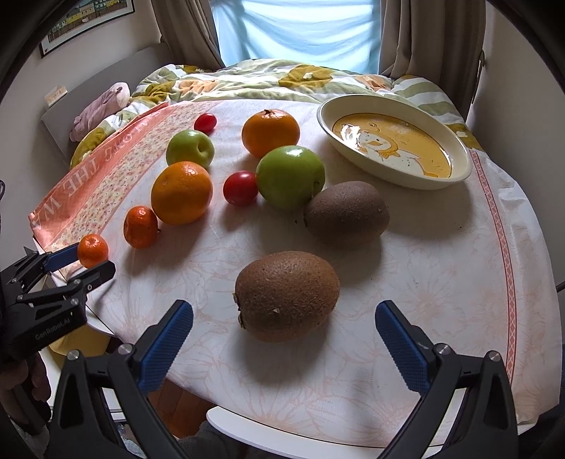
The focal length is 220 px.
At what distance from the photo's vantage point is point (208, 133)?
27.5 cm

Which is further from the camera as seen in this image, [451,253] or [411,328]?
[451,253]

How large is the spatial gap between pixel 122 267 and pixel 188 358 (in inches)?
4.45

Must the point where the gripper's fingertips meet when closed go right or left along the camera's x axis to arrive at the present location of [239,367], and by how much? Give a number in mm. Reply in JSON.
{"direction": "left", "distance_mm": 28}

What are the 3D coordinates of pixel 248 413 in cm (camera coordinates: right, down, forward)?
(-2.1, 10.6, 10.0)

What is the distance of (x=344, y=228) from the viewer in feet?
0.46

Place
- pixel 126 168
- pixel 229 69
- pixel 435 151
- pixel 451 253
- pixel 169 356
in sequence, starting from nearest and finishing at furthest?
pixel 169 356
pixel 451 253
pixel 435 151
pixel 126 168
pixel 229 69

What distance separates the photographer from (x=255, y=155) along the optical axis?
8.47 inches

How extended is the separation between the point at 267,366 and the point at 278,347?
0.01 m

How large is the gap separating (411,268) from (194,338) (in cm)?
16.8

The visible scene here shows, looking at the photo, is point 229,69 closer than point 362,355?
No

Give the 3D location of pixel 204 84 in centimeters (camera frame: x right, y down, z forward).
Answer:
(-40.5, -80.9, 84.8)

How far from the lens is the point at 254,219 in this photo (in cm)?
18.2

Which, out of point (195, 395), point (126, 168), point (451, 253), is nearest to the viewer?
point (195, 395)

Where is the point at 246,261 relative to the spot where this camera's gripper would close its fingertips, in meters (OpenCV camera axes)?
(-0.028, -0.021, 0.032)

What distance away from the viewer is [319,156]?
22.2 cm

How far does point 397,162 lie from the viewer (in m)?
0.21

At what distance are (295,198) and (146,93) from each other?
1342 millimetres

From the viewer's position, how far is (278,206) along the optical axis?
0.17 metres

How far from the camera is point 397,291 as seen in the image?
140mm

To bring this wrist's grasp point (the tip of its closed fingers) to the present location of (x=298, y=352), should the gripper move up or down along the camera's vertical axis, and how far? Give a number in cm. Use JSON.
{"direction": "down", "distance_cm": 3.4}

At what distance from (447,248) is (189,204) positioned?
0.737ft

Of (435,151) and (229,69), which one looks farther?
(229,69)

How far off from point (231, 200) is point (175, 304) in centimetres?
10.6

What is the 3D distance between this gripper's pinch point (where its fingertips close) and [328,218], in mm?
61

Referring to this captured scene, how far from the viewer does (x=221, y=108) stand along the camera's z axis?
321mm

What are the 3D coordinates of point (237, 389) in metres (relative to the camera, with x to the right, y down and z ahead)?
(-0.028, 0.093, 0.110)
